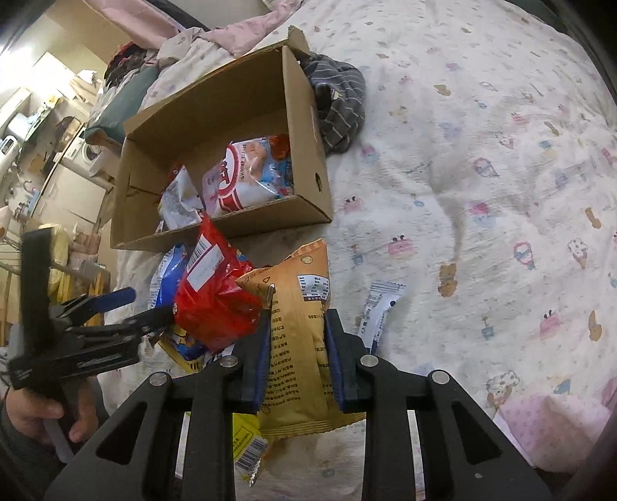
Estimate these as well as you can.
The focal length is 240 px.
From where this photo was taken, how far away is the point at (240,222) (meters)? approximately 0.203 meters
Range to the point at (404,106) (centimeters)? approximately 23.2 centimeters
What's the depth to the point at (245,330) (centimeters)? approximately 19.5 centimeters
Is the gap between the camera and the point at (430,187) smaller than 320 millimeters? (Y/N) Y
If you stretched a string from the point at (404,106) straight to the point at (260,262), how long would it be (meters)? approximately 0.260 meters
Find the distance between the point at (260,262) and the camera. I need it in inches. approximately 9.9 inches
